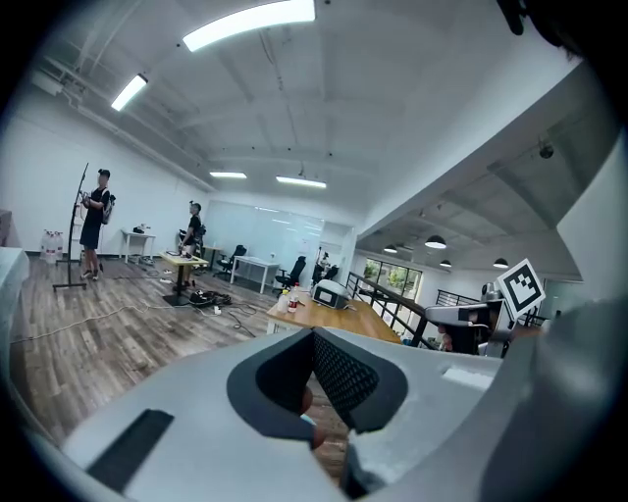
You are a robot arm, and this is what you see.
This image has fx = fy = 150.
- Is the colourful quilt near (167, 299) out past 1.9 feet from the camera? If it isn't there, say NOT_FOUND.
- NOT_FOUND
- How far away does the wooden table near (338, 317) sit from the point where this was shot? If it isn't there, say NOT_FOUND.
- 4.0 feet.
